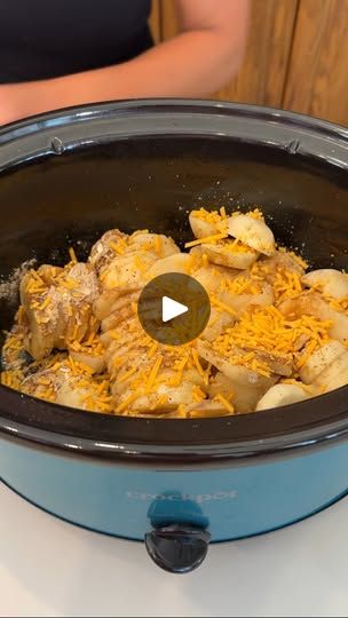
Let me know the depth of the crock-pot logo text.
Answer: The depth is 71.3 cm.
the slow cooker handle further than 100 cm from cam
Answer: no
How much distance separates the camera from the sliced potato near (x=240, y=387)?
Answer: The camera is 80.1 cm from the sliced potato near (x=240, y=387).
